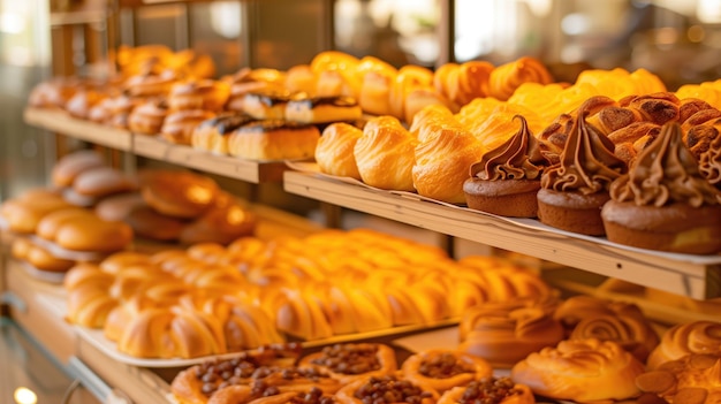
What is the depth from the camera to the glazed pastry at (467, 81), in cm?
259.8
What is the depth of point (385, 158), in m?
2.133
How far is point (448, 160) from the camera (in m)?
1.944
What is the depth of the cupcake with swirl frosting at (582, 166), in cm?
160.4
